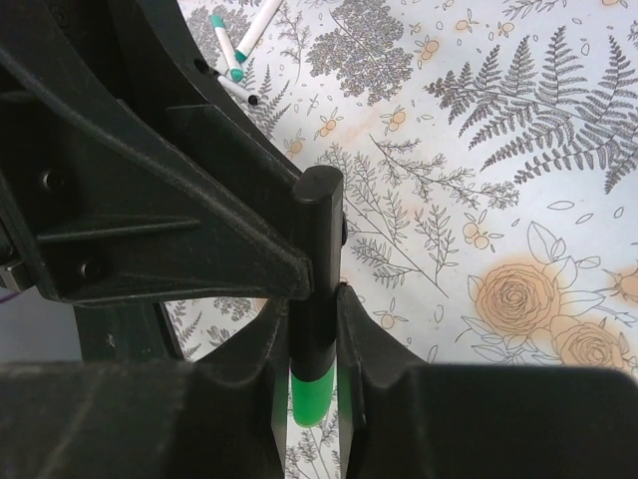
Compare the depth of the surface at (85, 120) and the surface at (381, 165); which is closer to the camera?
surface at (85, 120)
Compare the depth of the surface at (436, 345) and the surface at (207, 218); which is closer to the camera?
surface at (207, 218)
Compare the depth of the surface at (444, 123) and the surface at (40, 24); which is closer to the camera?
surface at (40, 24)
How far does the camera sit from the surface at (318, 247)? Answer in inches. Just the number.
4
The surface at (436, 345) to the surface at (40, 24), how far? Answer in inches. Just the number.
9
